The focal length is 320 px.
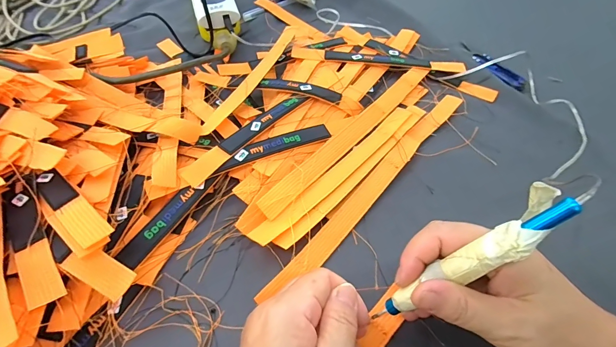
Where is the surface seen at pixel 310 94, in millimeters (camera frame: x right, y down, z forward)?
(3, -90, 362)

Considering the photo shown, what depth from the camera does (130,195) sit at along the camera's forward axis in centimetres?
28.6

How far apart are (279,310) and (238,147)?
0.171 m

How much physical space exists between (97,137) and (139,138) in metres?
0.036

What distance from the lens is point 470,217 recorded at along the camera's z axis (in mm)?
280

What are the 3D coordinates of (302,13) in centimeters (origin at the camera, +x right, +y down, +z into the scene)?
(-0.9, -25.4, 50.7)

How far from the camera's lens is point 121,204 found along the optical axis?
0.276m

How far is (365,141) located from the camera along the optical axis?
33.8 cm

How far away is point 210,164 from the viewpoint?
0.295m

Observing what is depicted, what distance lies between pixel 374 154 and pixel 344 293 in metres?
0.159

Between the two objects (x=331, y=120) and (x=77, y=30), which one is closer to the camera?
(x=331, y=120)

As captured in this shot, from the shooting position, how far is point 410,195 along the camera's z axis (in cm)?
30.1

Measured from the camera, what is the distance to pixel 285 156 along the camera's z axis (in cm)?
31.5

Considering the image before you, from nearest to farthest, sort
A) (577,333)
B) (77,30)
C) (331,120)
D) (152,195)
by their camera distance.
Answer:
(577,333) → (152,195) → (331,120) → (77,30)

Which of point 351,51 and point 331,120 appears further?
point 351,51

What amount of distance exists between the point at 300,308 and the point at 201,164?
0.565 feet

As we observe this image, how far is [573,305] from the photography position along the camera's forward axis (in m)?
0.176

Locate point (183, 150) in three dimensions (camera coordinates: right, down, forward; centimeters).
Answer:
(-12.2, -2.3, 31.4)

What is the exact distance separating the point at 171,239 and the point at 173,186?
0.149 ft

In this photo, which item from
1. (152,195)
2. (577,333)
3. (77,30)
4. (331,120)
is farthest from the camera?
(77,30)

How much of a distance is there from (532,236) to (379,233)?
12.7cm

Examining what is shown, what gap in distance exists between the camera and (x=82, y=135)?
302 mm

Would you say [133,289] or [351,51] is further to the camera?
[351,51]
